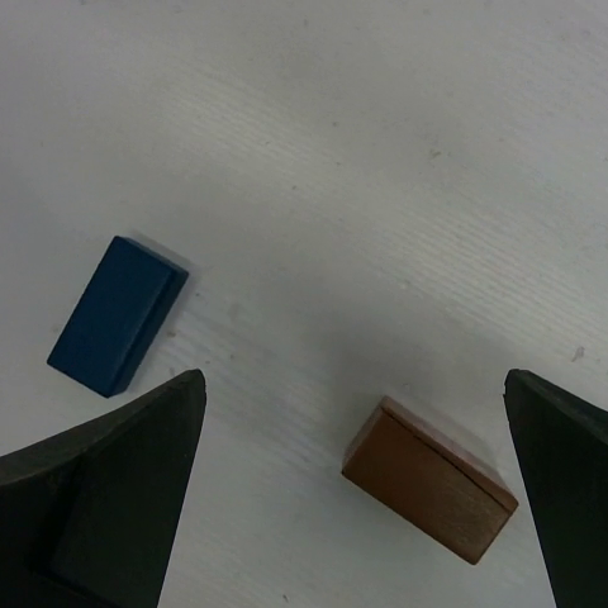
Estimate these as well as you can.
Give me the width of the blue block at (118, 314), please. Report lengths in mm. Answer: approximately 32mm
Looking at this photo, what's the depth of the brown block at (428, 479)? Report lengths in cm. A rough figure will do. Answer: approximately 18cm
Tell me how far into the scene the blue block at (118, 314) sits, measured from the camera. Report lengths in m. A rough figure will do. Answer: approximately 0.20m
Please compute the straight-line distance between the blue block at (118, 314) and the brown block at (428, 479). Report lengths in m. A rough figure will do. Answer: approximately 0.13m
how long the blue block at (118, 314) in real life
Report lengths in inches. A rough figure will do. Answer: approximately 2in
